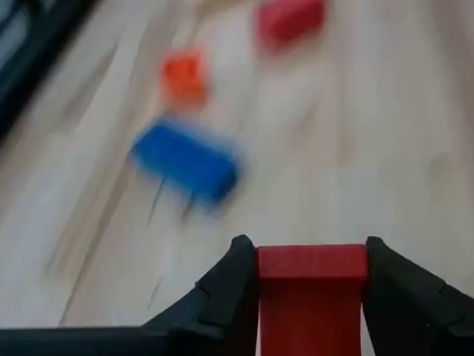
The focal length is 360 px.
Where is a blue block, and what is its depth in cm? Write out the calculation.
Position in the image: (179, 154)
Edge pixels: (145, 133), (233, 186)
Apparent span = √((233 - 145)² + (186 - 133)²) = 103 px
Real span ≈ 6.2 cm
Distance from the camera = focal length · real span / apparent span = 360 · 6.2 / 103 = 21.7 cm
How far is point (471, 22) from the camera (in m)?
0.298
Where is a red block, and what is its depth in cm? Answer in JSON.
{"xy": [290, 14], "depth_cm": 28.7}
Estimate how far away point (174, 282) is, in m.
0.186
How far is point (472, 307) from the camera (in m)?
0.064
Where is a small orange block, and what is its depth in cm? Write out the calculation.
Position in the image: (185, 88)
Edge pixels: (181, 51), (186, 108)
Apparent span = √((186 - 181)² + (108 - 51)²) = 57 px
Real span ≈ 4.0 cm
Distance from the camera = focal length · real span / apparent span = 360 · 4.0 / 57 = 25.3 cm
